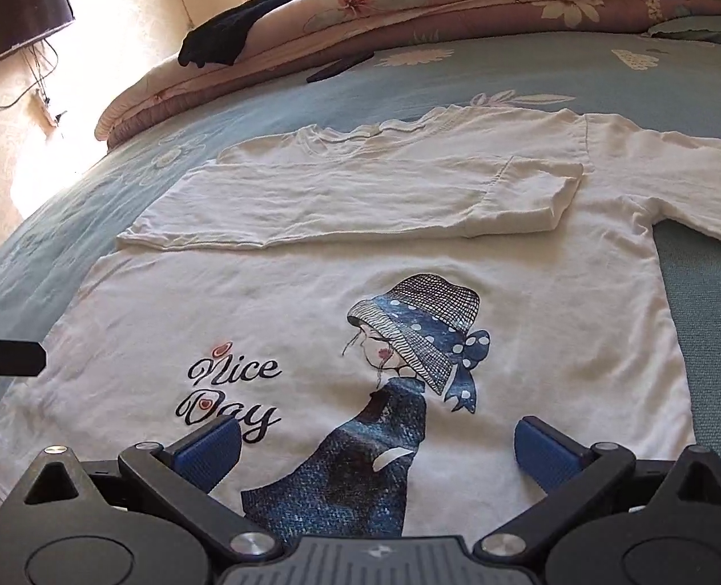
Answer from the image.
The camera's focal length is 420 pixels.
Question: For this photo, is the spot at [548, 450] or the spot at [504, 350] closer to the camera?
Answer: The spot at [548, 450].

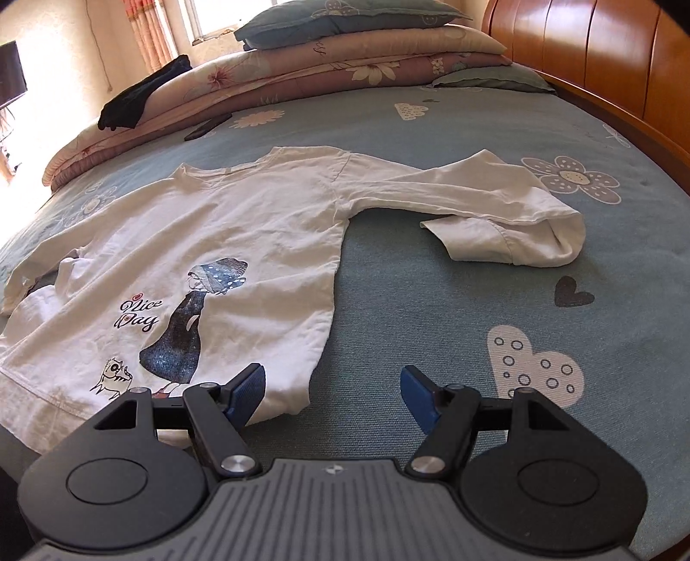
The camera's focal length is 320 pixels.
Question: For this photo, is the spot at [514, 119] or the spot at [355, 417] closer to the camera?
Answer: The spot at [355, 417].

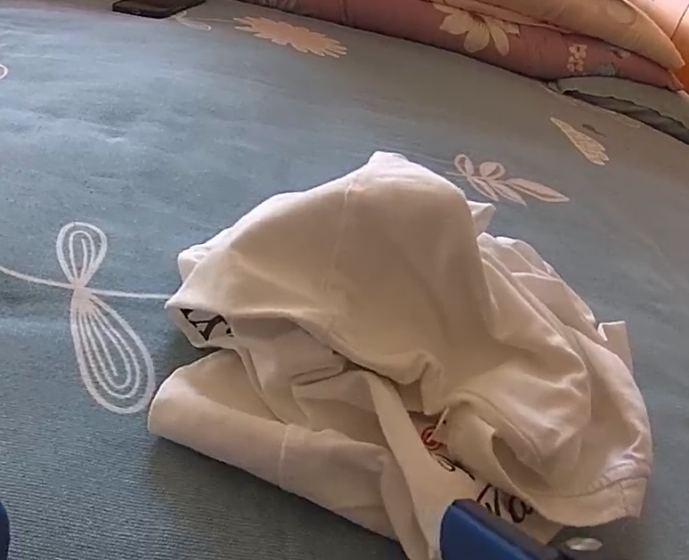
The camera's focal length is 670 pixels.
Question: For this photo, is the spot at [240, 36] or the spot at [278, 82] closer to the camera?
Answer: The spot at [278, 82].

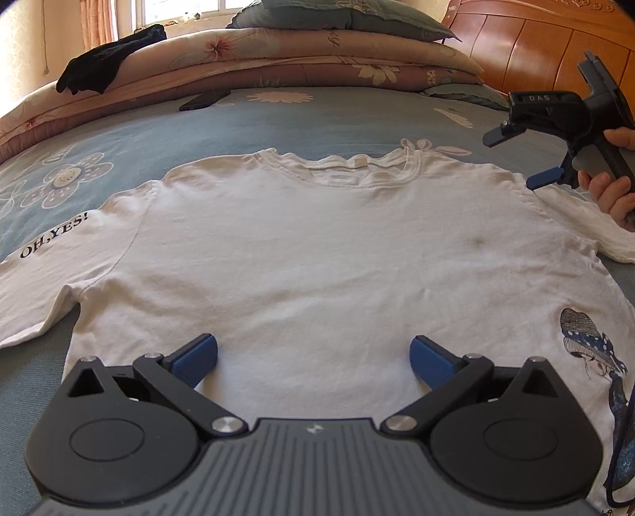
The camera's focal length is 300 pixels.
Question: For this photo, is the spot at [66, 261] or the spot at [450, 41] closer to the camera?
Answer: The spot at [66, 261].

